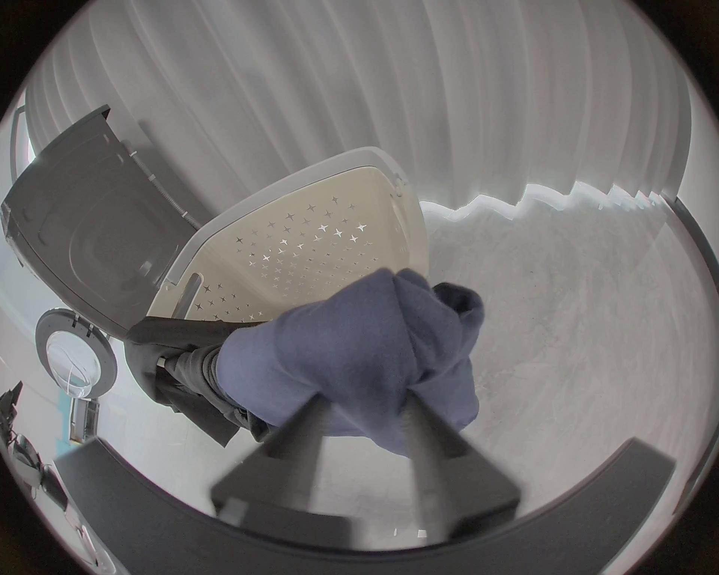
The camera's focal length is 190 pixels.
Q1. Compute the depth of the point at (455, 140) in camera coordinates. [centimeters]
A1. It's about 39.7 cm away.

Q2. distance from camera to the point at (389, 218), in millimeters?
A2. About 271 mm from the camera.

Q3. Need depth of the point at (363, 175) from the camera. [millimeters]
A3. 237 mm or so.

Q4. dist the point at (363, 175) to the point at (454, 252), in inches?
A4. Straight line: 15.3 in.

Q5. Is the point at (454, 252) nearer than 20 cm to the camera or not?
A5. No.

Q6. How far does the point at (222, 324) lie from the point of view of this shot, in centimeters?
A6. That's 29.4 cm.

